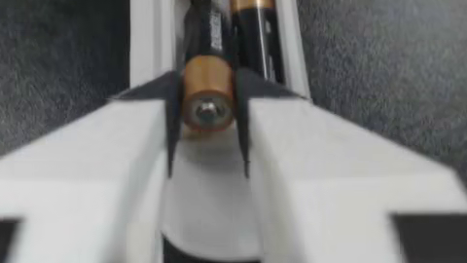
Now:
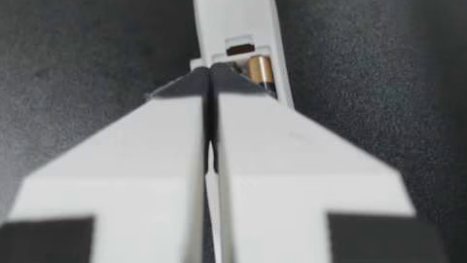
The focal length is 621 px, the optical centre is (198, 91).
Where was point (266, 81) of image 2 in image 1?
[261, 6]
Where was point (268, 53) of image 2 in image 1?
out of view
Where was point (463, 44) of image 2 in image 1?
out of view
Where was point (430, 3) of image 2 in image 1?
out of view
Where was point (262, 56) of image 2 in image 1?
out of view
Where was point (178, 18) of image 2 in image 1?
out of view
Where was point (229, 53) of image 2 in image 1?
out of view
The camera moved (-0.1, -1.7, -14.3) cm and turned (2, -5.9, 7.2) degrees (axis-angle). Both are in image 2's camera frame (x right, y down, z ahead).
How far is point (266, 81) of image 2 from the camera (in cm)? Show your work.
Match in image 1: (261, 6)
Lens distortion: small
Corrected for the turn = (261, 6) rotated by (-2, 5.9, -7.2) degrees = (316, 16)
Shift in y = 16 - 81 = -65 px
Pixels from centre = 16 - 91 = -75 px
Depth = (focal length * move down - pixels from centre * move ahead) / shift = (621 * (-1.7) - (-75) * (-14.3)) / (-65) = (-1055.7 - 1072.5) / (-65) = -2128.2 / (-65) = 32.7 cm
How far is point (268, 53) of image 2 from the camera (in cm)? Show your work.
Match in image 1: out of view, so can't triangulate
Depth by eye: about 33.2 cm
